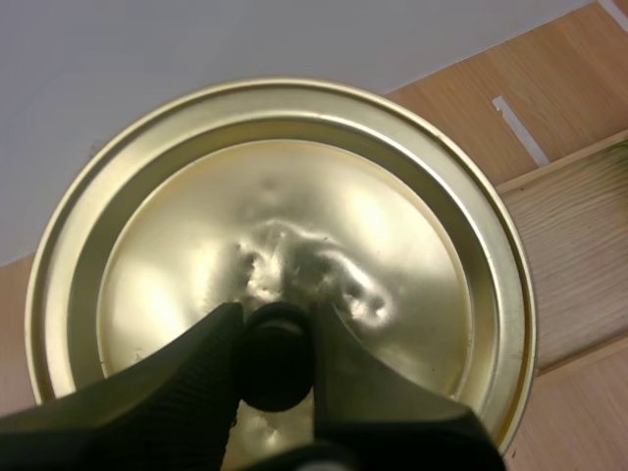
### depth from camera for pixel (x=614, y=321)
about 0.316 m

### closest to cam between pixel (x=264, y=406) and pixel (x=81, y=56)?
pixel (x=264, y=406)

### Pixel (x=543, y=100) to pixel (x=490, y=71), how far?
about 0.063 m

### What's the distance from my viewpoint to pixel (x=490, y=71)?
about 0.408 m

